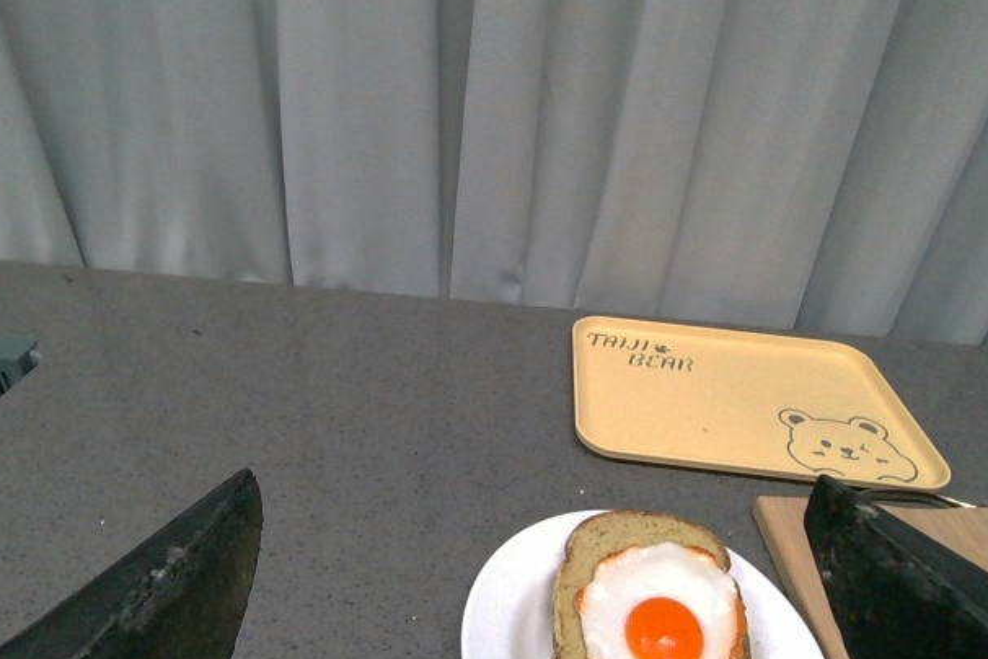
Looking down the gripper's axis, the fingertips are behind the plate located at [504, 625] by 169mm.
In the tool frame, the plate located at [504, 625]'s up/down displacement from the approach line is 240mm down.
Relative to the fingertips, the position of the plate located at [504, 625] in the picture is lower.
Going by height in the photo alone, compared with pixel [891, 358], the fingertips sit lower.
